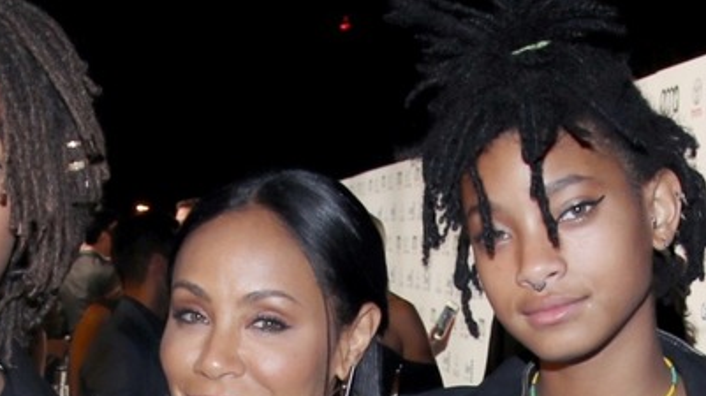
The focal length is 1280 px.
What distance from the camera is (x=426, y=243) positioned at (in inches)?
103

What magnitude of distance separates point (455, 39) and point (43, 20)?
0.78 m

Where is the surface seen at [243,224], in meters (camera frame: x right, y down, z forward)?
(-0.19, 0.05, 2.29)

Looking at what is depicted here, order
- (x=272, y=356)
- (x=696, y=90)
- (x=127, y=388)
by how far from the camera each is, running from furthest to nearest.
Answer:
(x=127, y=388), (x=696, y=90), (x=272, y=356)

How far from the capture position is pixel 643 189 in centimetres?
243

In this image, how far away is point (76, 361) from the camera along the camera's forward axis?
6407mm

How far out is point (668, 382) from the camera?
244 cm

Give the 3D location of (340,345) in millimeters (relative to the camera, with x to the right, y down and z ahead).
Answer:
(-22, 267, 2318)

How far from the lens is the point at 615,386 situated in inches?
93.4

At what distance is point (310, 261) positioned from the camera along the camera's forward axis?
2.27 meters

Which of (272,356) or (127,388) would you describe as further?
(127,388)

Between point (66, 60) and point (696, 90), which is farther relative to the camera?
point (696, 90)

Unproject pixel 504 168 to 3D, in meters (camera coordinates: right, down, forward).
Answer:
(0.28, -0.06, 2.36)

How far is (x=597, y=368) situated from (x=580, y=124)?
1.51ft

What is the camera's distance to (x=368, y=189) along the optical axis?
11.2 meters

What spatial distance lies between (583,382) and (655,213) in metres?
0.36

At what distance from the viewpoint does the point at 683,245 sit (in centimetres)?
258

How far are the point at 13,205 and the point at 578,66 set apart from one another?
106 cm

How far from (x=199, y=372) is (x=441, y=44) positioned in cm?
80

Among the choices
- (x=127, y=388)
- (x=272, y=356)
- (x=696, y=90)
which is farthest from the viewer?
(x=127, y=388)

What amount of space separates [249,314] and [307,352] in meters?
0.12

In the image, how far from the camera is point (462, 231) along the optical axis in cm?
255
